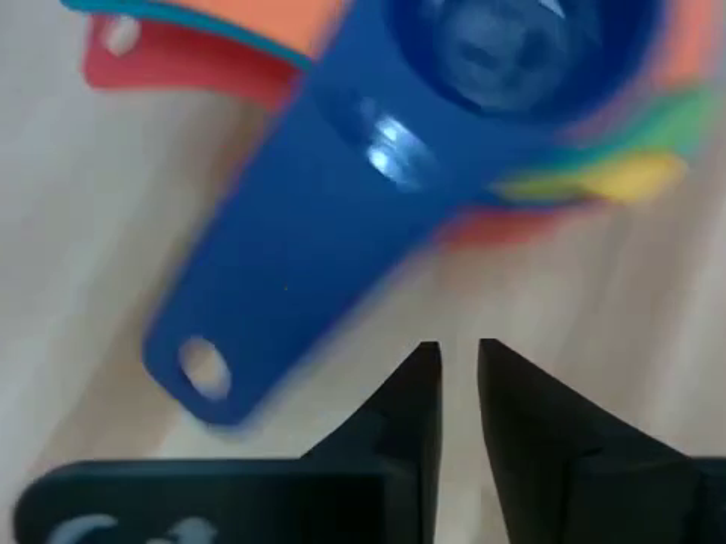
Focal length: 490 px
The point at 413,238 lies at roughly 8.8 cm from the camera.
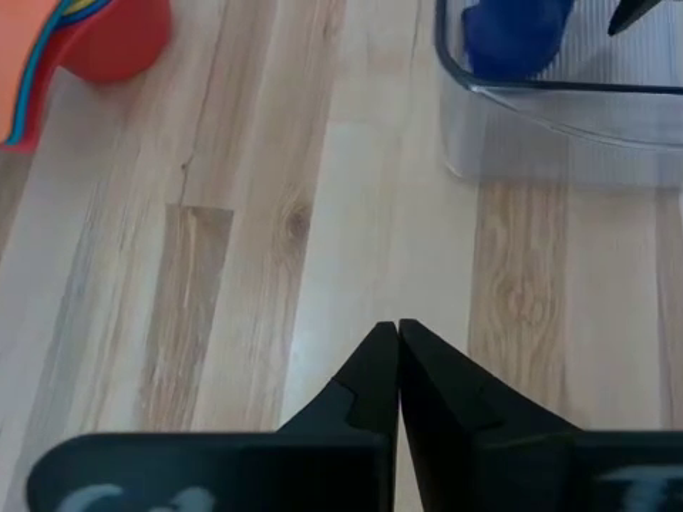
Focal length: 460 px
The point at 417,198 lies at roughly 24.9 cm from the camera.
